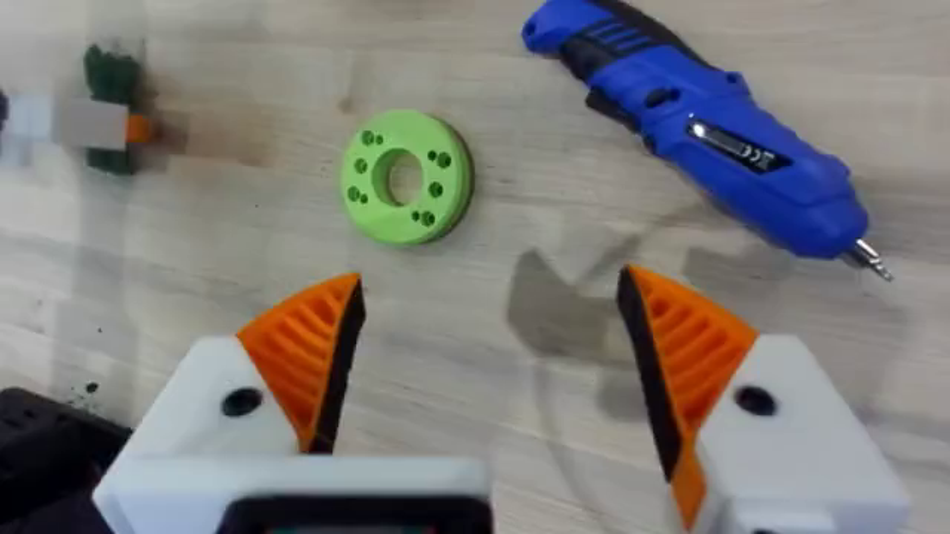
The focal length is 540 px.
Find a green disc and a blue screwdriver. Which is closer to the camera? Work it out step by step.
Green disc: at (401, 132), depth ~ 35.2 cm
Blue screwdriver: at (680, 101), depth ~ 27.6 cm
Comparison: 27.6 < 35.2
Answer: blue screwdriver
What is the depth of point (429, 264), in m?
0.371
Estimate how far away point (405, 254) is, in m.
0.377
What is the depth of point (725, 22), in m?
0.304
